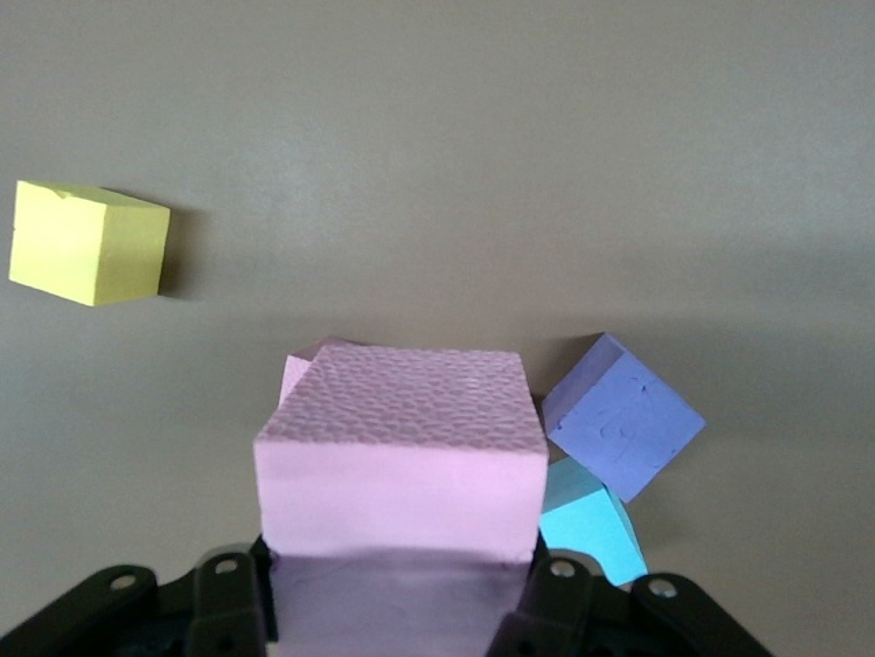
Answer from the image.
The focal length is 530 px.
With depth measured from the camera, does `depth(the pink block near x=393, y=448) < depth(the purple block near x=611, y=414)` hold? yes
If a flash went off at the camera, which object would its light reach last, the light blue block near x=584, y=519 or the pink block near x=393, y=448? the light blue block
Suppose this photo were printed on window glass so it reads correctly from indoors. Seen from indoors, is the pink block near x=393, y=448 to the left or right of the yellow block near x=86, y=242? right
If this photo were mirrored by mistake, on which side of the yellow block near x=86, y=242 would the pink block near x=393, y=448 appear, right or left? left
